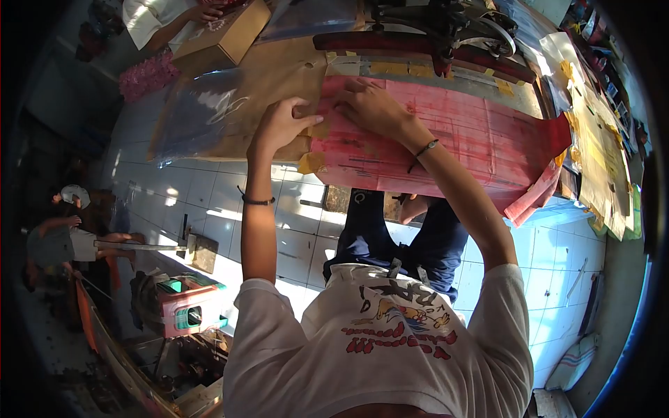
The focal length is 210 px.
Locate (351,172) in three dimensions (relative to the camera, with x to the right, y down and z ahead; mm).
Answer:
(40, -62, 401)

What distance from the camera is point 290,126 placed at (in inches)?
13.22

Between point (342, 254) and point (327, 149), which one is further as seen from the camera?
point (342, 254)

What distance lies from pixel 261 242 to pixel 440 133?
0.366 m

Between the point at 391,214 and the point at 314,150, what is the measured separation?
893 millimetres

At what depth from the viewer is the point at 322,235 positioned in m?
1.223

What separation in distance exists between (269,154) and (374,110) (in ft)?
0.584

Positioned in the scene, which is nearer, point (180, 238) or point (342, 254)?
point (342, 254)

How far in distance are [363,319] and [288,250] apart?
969mm

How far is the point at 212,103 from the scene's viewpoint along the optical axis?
44.8cm

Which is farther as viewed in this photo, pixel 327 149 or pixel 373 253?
pixel 373 253

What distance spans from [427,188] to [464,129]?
14.1 centimetres

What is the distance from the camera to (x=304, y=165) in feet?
1.265

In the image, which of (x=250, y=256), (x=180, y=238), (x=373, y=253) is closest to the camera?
(x=250, y=256)

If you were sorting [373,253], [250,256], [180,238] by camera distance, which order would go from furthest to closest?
[180,238]
[373,253]
[250,256]

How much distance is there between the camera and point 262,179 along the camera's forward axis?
0.324 metres

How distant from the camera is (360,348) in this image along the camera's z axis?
226mm

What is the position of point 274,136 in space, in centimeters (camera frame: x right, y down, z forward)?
(-8.8, -10.8, 31.6)

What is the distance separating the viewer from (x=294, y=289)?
1.164 meters

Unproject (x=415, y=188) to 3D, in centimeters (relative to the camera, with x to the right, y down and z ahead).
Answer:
(16.7, -3.4, 39.4)

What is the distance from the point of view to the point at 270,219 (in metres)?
0.349

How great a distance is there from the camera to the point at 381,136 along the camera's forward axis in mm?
348

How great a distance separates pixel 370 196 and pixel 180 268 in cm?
158.5
